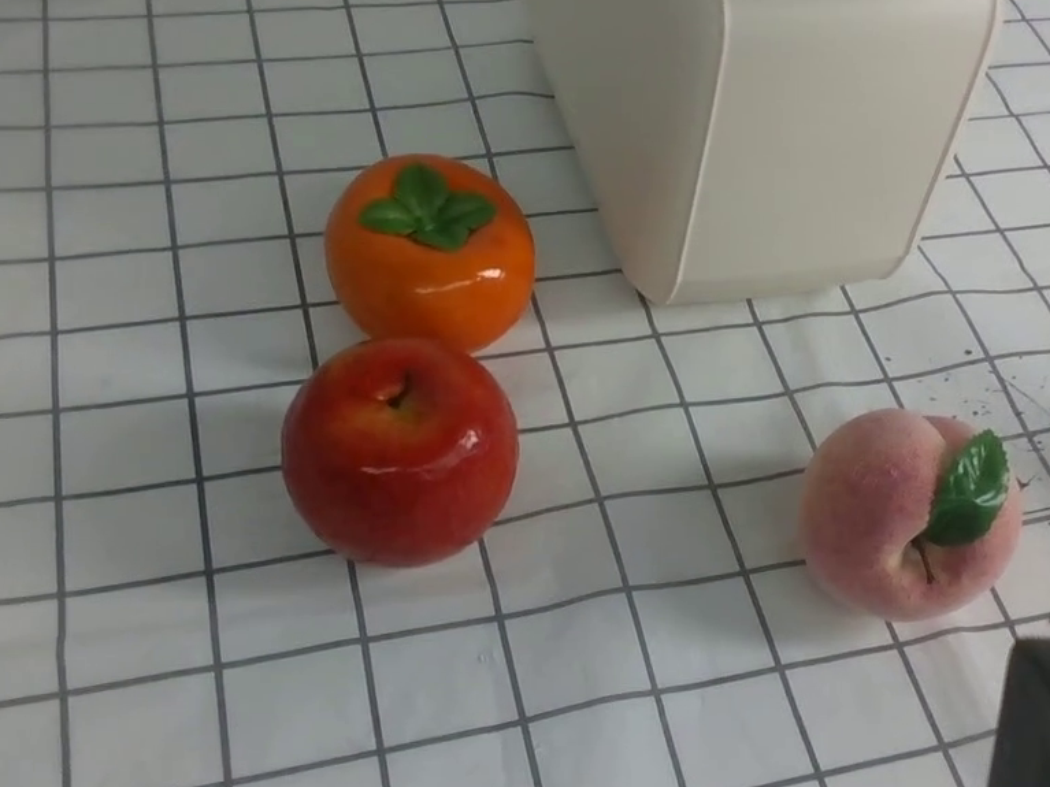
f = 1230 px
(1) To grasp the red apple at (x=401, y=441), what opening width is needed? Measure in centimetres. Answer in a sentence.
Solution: In reality, the red apple at (x=401, y=441) is 7.7cm wide.
